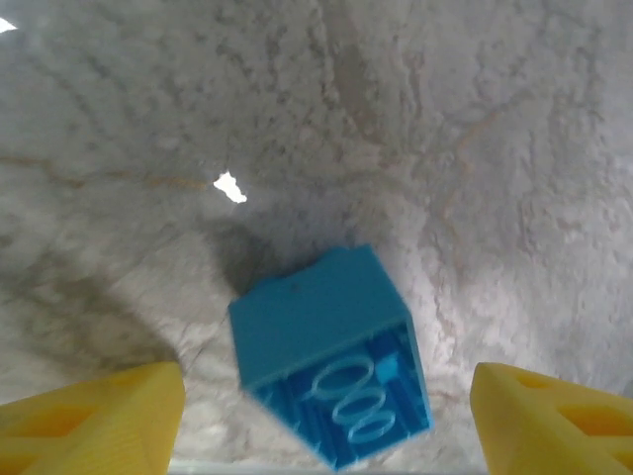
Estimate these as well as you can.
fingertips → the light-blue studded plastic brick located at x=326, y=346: 0.032 metres
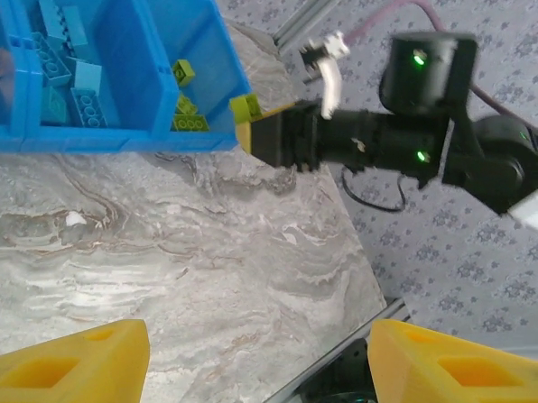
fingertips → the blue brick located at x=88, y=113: 0.439 metres
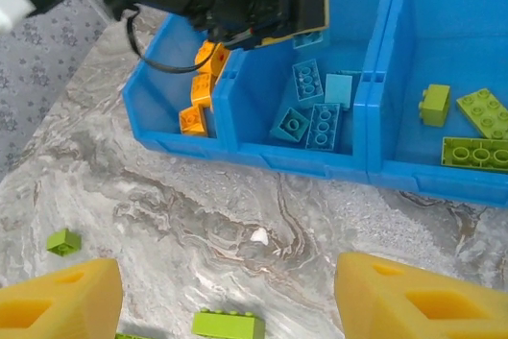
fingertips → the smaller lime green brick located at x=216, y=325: 0.297 metres
